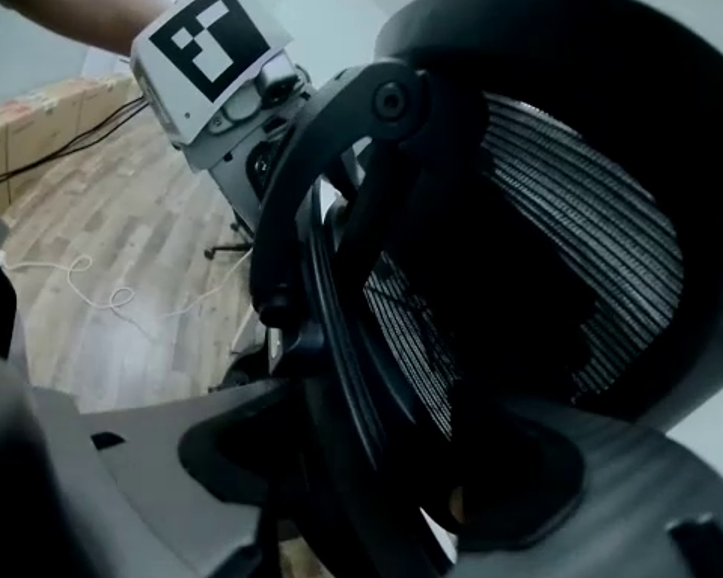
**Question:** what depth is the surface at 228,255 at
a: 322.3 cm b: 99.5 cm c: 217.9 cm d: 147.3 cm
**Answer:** d

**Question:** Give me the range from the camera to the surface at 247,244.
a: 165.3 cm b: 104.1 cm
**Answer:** a

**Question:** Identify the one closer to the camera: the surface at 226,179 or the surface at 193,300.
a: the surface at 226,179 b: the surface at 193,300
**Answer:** a

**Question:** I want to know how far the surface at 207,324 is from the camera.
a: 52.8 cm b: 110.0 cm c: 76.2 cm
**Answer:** b

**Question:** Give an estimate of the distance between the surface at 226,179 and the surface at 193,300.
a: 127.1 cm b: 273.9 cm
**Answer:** a

